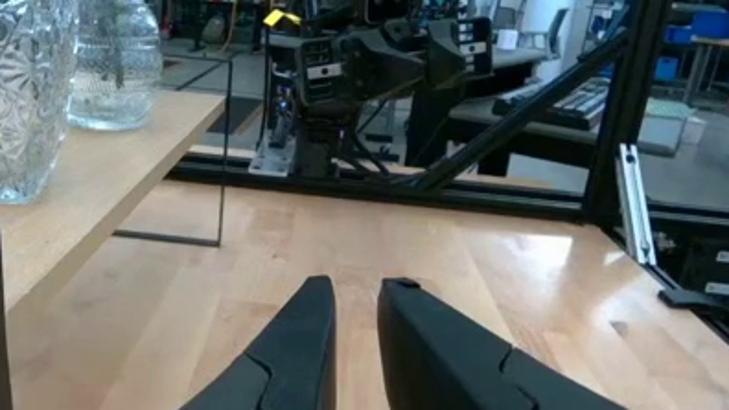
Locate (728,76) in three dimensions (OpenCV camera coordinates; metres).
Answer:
(2.656, -0.954, 4.669)

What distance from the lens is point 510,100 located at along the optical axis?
3.636 feet

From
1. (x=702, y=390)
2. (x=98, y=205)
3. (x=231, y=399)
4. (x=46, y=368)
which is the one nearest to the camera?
(x=231, y=399)

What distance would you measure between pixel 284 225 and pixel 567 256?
31.7cm

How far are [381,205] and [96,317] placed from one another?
41.2cm

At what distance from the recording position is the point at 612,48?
0.757 metres

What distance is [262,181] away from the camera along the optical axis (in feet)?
2.532

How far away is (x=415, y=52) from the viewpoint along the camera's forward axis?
544 millimetres

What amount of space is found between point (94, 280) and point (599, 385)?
407mm

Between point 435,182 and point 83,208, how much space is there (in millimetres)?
608

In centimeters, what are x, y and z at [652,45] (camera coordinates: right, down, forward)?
(34.1, -19.2, 74.7)

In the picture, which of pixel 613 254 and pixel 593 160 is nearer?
pixel 613 254

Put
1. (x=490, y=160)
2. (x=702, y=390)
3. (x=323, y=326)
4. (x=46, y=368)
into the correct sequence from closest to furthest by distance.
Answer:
(x=323, y=326) → (x=46, y=368) → (x=702, y=390) → (x=490, y=160)

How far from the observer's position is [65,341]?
0.406 meters

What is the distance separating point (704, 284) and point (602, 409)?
0.881 meters

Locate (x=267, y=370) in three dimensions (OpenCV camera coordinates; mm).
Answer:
(-11, 19, 70)

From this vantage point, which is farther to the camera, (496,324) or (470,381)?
(496,324)

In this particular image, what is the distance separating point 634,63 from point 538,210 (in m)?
0.211

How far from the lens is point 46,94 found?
23.1 centimetres

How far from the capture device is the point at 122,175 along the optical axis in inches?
11.66

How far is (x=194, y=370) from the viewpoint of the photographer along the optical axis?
40.1cm

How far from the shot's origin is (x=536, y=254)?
686 millimetres
